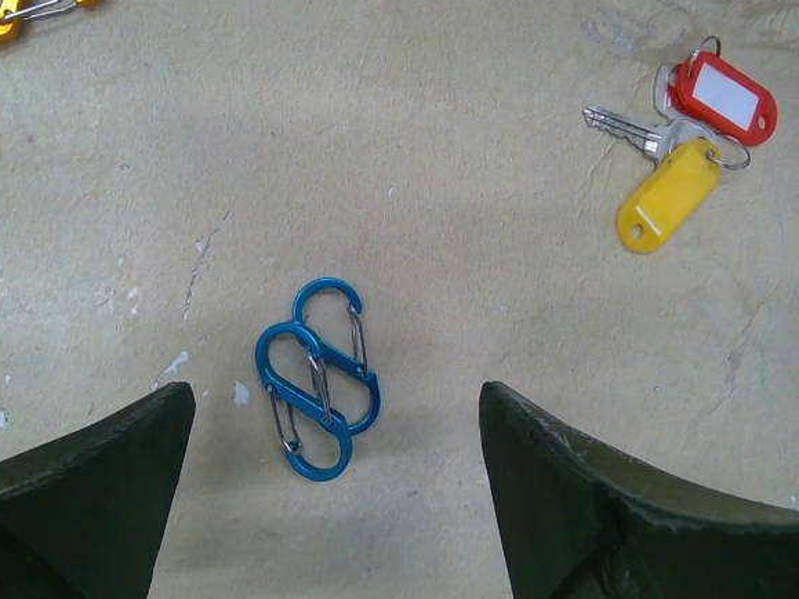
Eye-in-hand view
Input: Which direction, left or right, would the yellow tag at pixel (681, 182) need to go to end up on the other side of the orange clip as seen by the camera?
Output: Left
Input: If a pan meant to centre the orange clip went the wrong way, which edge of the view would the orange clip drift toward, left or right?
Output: Left
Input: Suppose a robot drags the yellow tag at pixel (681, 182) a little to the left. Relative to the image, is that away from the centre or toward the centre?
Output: Toward the centre
